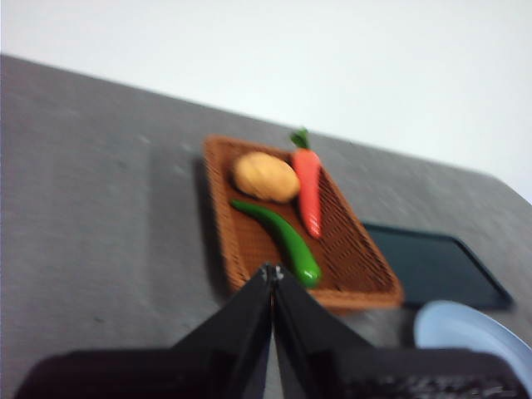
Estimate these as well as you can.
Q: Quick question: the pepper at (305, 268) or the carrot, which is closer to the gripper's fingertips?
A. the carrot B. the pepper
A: B
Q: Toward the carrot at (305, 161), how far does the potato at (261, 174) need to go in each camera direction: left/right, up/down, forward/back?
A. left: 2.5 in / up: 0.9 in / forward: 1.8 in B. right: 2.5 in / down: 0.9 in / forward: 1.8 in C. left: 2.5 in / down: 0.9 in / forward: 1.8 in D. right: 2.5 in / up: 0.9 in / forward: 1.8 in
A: D
